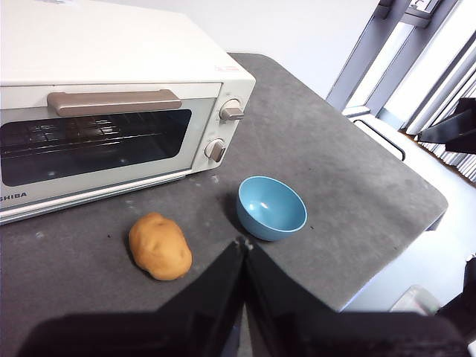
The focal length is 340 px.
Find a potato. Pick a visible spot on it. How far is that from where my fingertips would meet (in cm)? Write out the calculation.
Where the fingertips would meet: at (246, 259), depth ≈ 12.3 cm
Potato: at (158, 243), depth ≈ 40.6 cm
Forward = object depth - fingertip depth = 40.6 - 12.3 = 28.3 cm
Right of the fingertips ≈ -10.3 cm
Down from the fingertips ≈ 4.8 cm
Total distance = sqrt(forward^2 + right^2 + down^2) = sqrt(28.3^2 + (-10.3)^2 + 4.8^2) = 30.5 cm
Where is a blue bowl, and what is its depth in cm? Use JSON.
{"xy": [271, 211], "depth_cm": 58.9}
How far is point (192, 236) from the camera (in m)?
0.502
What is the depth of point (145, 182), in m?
0.507
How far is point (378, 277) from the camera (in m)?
0.618
